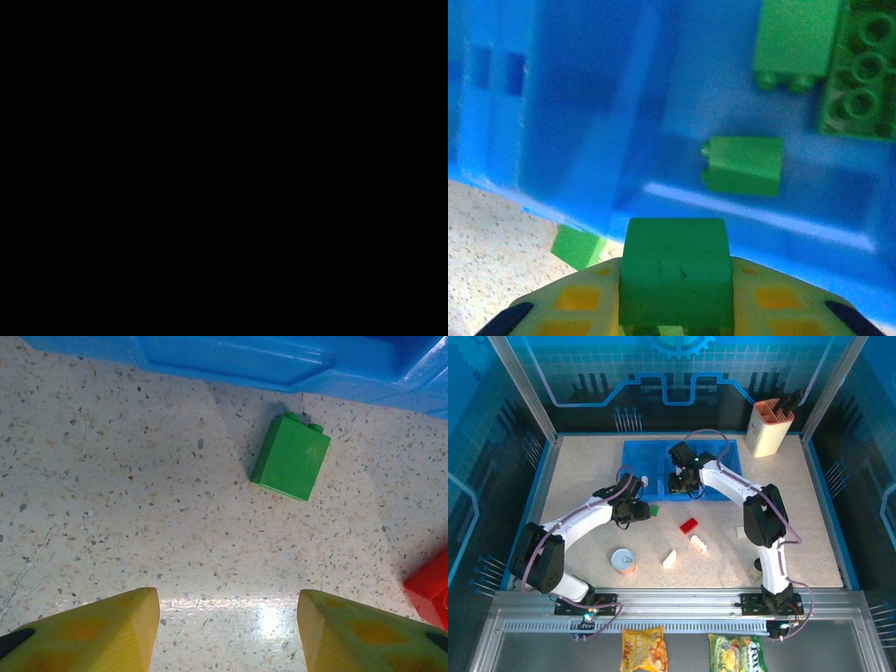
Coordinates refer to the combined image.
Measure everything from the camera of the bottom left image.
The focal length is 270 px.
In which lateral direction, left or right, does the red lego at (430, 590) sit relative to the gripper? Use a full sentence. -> In this image, the red lego at (430, 590) sits on the gripper's right.
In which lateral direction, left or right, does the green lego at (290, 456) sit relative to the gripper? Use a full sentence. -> In this image, the green lego at (290, 456) sits on the gripper's right.
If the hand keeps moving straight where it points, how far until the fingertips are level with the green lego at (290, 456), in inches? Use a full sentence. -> Along where the gripper points, the separation between its tips and the green lego at (290, 456) is 2.9 inches.
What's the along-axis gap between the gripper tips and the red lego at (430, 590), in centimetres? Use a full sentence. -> Ignoring sideways offset, the red lego at (430, 590) is ahead of the fingertips along the approach axis by 6.7 centimetres.
